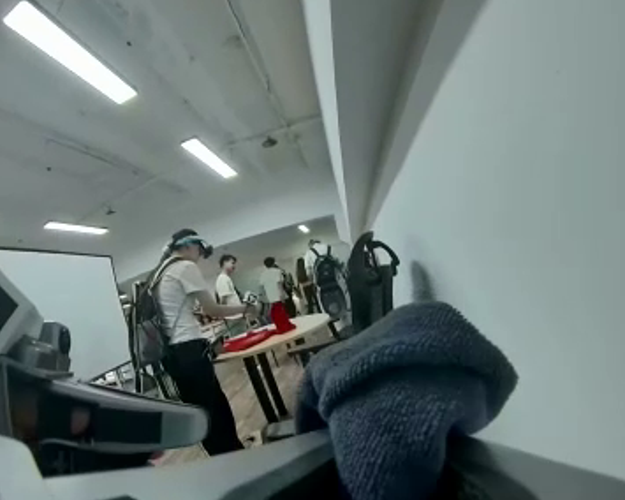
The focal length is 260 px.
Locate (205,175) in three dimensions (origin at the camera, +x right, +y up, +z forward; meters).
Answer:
(-1.696, 1.177, 4.248)

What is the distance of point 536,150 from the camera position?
222 mm

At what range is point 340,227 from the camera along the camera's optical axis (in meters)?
4.666

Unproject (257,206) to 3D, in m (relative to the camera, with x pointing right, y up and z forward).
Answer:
(-0.921, 0.726, 4.625)

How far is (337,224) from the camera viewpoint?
15.319ft

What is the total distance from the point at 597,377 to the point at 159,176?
479.0cm

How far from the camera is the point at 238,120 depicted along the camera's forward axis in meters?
3.151

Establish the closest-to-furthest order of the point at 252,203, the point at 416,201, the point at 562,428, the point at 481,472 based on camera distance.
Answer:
the point at 481,472 < the point at 562,428 < the point at 416,201 < the point at 252,203

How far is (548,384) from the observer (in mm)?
240

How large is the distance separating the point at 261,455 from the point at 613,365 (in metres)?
0.311

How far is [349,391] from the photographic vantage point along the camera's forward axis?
77 mm

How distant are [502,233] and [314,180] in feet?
14.448

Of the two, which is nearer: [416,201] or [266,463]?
[266,463]

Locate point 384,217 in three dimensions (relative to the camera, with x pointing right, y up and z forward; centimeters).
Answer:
(37.5, 18.0, 138.1)

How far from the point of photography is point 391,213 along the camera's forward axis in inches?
46.36

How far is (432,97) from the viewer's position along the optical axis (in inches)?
18.10

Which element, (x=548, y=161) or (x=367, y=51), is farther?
(x=367, y=51)

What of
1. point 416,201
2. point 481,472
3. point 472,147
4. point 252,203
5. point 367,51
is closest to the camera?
point 481,472

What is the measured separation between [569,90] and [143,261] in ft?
18.526

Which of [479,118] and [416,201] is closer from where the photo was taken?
[479,118]

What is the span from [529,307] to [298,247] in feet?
15.616

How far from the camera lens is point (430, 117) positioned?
1.618 ft

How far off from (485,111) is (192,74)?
2903 mm
